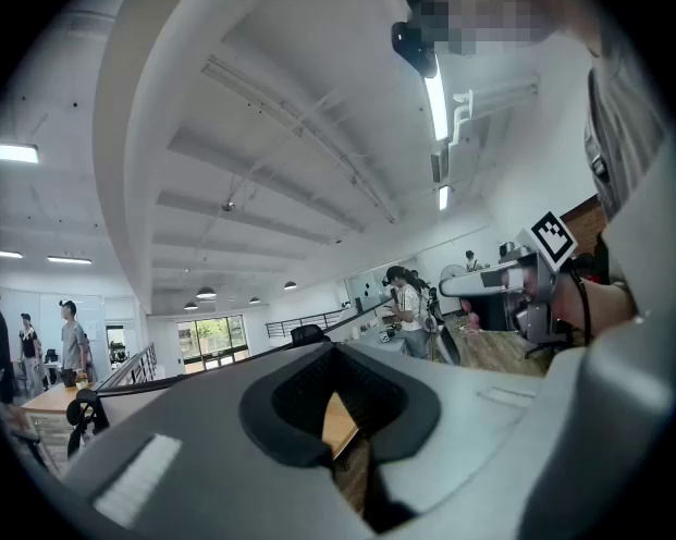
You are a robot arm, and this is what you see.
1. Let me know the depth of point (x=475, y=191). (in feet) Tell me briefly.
The distance between the lens and point (x=475, y=191) is 13.1 feet.
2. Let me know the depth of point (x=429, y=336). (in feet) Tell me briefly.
The distance between the lens and point (x=429, y=336) is 4.9 feet.
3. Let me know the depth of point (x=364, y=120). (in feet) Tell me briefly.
The distance between the lens and point (x=364, y=120) is 6.0 feet.
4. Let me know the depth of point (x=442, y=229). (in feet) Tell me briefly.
The distance between the lens and point (x=442, y=229) is 15.8 feet.
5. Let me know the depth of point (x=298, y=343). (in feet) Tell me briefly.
The distance between the lens and point (x=298, y=343) is 4.4 feet.
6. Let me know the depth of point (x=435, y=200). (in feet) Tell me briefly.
The distance between the lens and point (x=435, y=200) is 15.4 feet.
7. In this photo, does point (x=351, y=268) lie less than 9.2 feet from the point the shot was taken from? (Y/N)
N
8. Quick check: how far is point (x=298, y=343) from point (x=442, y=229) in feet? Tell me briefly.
Measured point to point, point (x=298, y=343) and point (x=442, y=229) are 18.1 feet apart.
